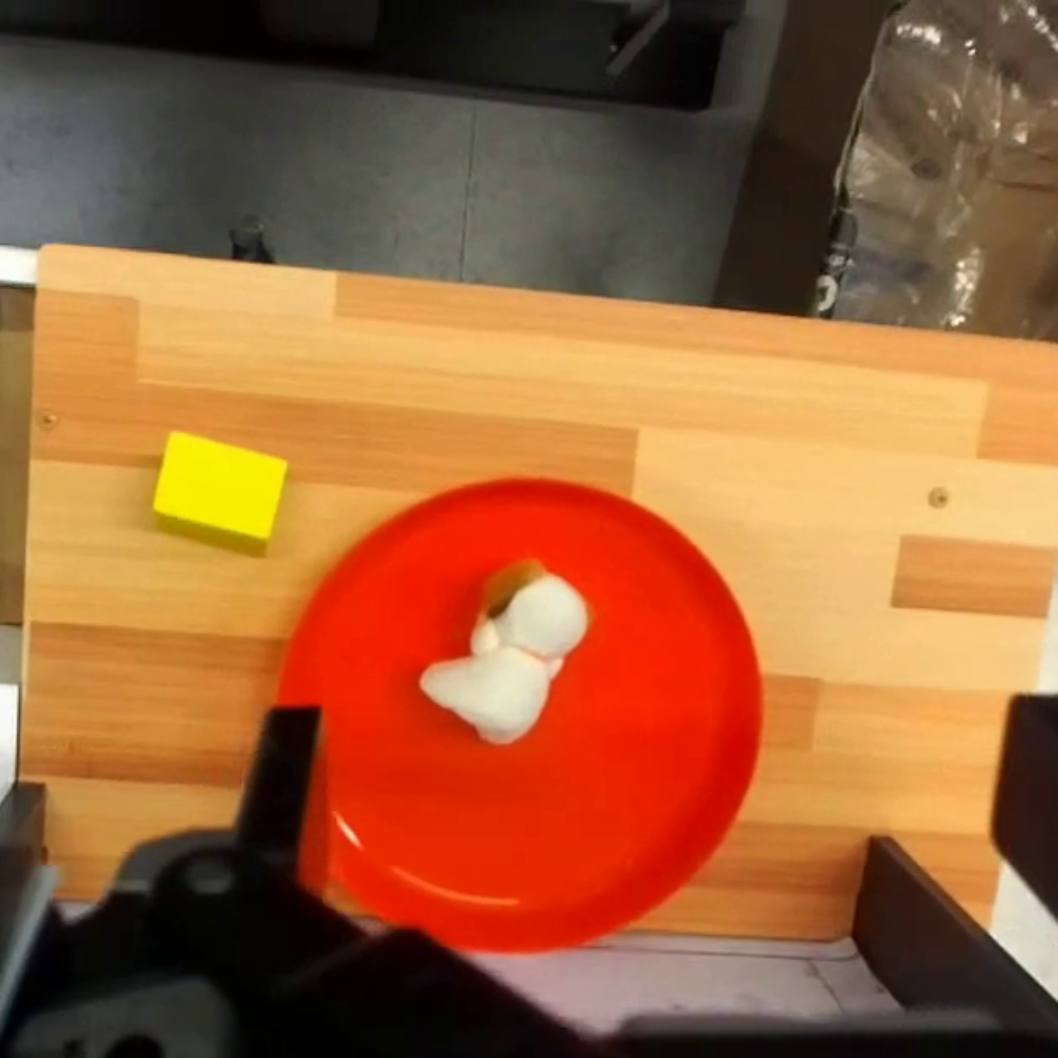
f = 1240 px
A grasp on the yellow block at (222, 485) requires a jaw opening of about 4.3 cm.
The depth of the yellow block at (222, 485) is 42.7 cm.
